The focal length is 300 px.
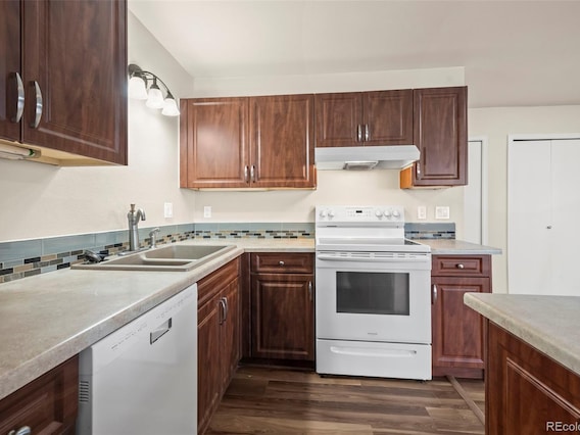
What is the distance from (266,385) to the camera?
2.02 m

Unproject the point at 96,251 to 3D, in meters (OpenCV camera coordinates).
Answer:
(-1.00, 0.18, 1.55)

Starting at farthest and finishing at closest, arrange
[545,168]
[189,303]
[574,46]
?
[545,168]
[574,46]
[189,303]

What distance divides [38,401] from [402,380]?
2120 millimetres

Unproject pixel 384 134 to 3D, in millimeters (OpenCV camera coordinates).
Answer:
(753, -664, 2417)

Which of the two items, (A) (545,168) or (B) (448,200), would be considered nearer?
(B) (448,200)

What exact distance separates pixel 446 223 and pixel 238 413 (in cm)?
221

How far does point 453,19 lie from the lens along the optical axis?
1.98 meters

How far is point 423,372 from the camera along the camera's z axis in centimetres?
205

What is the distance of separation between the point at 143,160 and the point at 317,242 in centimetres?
137

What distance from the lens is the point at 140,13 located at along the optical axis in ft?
6.15

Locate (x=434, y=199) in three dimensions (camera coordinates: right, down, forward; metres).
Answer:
(1.28, -0.16, 2.69)

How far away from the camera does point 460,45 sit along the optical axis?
227 cm

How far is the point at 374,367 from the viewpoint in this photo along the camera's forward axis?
2065 millimetres

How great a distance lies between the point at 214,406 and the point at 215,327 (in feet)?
1.40

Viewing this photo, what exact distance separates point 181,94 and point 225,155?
0.68 meters

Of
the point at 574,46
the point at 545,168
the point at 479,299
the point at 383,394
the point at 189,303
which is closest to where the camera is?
the point at 479,299

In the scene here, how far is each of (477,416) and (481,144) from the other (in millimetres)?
2965

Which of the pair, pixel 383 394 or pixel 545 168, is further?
pixel 545 168

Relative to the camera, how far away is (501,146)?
3574 mm

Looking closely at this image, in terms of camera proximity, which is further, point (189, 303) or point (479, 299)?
point (189, 303)

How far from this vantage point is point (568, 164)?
3543mm

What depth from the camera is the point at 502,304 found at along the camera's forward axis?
847 mm
